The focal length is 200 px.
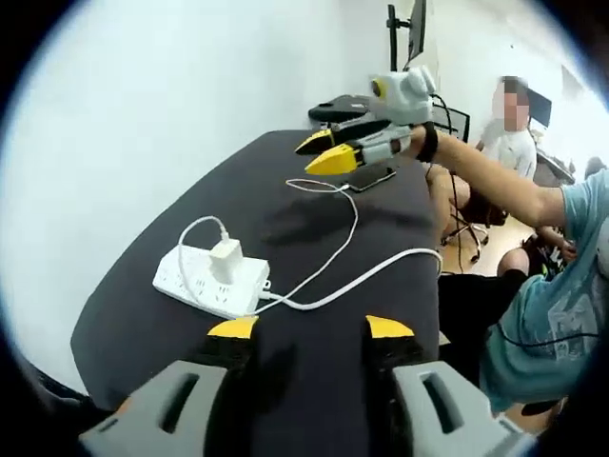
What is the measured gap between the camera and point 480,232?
1.265m

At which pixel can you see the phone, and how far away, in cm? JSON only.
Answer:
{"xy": [371, 178], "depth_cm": 49.9}

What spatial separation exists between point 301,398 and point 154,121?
0.681 metres

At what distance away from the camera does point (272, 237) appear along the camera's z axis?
374 millimetres

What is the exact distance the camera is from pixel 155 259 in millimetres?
348

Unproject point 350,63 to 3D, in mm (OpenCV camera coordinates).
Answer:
(492, -1952, 1737)

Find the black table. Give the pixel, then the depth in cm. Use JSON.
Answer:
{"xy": [381, 224], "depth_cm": 37.8}

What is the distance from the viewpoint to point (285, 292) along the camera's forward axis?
0.943 ft

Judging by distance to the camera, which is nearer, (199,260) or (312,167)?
(312,167)

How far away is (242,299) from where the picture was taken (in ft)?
0.812

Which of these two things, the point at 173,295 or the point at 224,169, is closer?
the point at 173,295

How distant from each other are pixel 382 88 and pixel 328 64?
1.748m

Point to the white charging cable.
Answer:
(342, 248)

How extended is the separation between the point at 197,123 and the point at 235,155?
217 mm

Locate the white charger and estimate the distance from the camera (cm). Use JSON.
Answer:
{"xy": [225, 260], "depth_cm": 23.9}

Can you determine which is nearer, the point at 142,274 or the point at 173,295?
the point at 173,295

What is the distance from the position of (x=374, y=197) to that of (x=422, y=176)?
0.206 m

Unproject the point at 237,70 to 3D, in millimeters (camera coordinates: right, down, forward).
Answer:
(-284, -629, 579)

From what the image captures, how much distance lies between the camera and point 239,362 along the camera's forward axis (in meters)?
0.063

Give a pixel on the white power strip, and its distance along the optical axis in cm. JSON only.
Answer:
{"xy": [211, 282], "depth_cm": 26.6}

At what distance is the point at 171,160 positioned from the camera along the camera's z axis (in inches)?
18.90

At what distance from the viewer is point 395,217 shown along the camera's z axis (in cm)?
38.8
